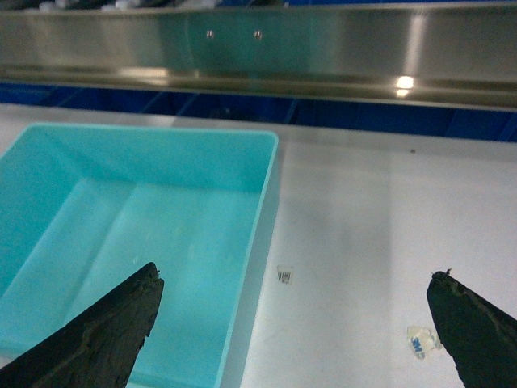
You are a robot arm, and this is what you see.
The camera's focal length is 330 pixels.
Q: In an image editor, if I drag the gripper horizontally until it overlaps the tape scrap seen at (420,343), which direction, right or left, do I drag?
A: right
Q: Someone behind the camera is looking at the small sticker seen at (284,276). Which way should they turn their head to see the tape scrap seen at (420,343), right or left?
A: right
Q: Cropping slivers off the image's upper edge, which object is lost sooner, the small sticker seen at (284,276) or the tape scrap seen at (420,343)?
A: the small sticker
